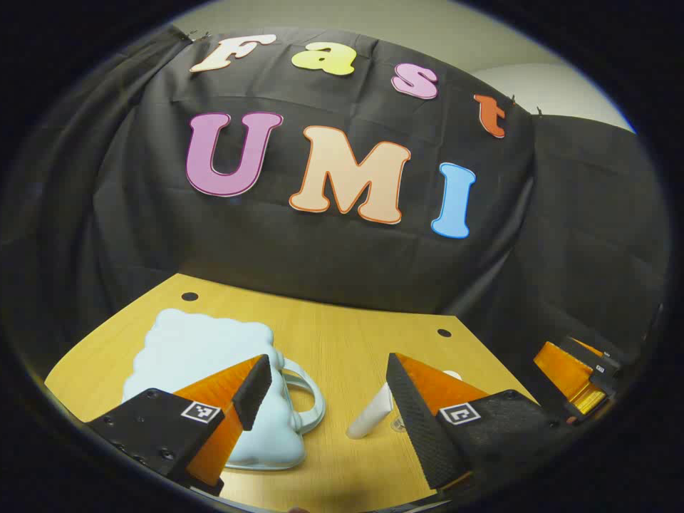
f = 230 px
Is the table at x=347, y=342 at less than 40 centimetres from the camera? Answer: no
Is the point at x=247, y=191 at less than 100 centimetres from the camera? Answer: yes
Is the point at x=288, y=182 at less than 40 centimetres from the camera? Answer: no
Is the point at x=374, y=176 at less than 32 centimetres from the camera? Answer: no
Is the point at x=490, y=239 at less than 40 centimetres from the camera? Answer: no
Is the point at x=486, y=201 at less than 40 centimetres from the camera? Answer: no
